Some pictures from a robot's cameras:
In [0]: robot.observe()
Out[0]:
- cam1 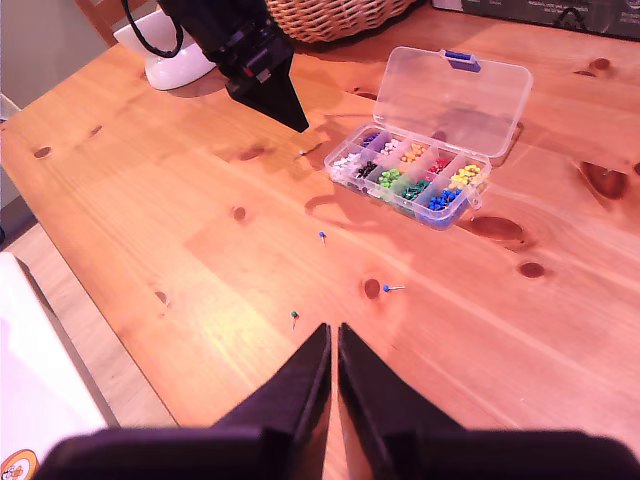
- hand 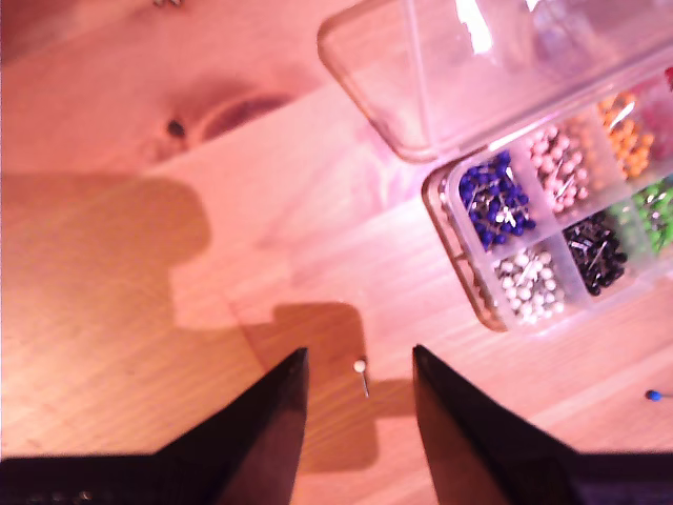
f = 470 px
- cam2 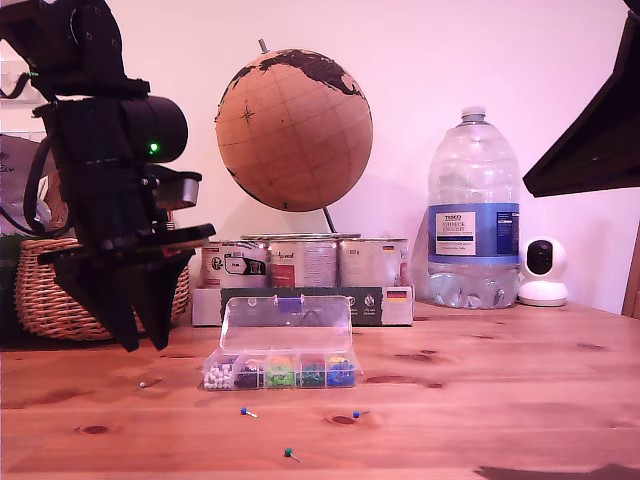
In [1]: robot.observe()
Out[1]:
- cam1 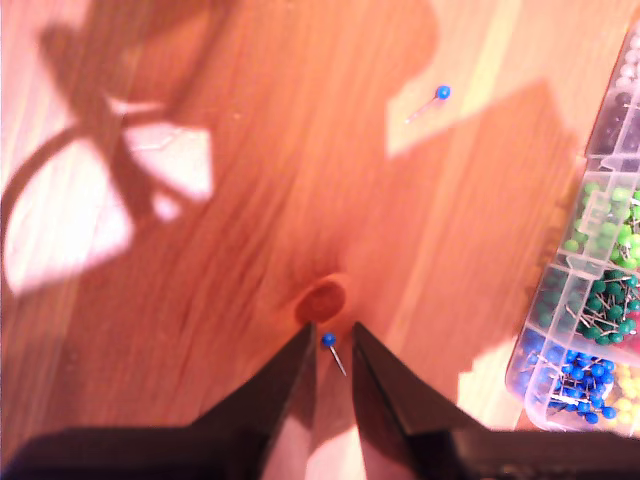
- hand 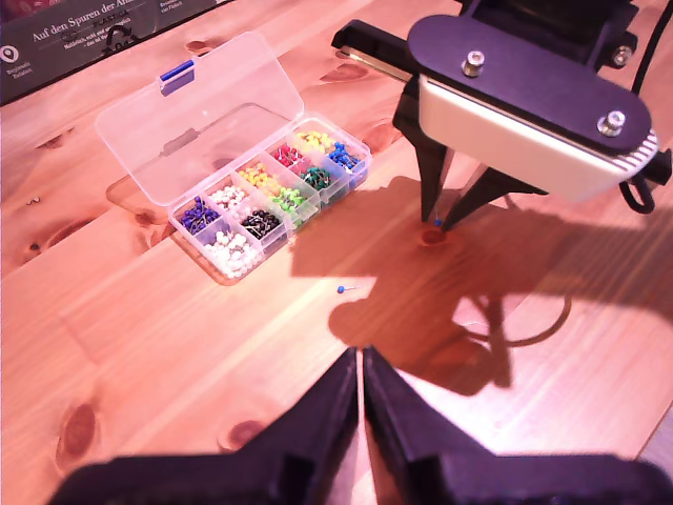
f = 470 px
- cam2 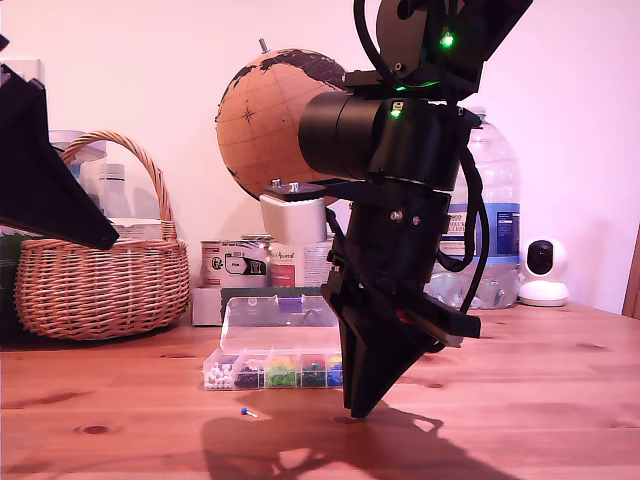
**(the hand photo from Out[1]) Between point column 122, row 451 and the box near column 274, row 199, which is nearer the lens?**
point column 122, row 451

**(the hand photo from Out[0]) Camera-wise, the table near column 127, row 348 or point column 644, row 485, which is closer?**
point column 644, row 485

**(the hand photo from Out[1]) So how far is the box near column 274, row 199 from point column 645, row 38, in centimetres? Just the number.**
34.9

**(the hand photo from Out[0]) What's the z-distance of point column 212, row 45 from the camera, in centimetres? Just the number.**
15.4

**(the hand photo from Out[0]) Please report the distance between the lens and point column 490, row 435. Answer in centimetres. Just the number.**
8.4

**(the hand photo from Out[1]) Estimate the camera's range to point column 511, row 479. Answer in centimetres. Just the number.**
5.4

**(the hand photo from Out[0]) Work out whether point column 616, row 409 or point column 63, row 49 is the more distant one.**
point column 616, row 409

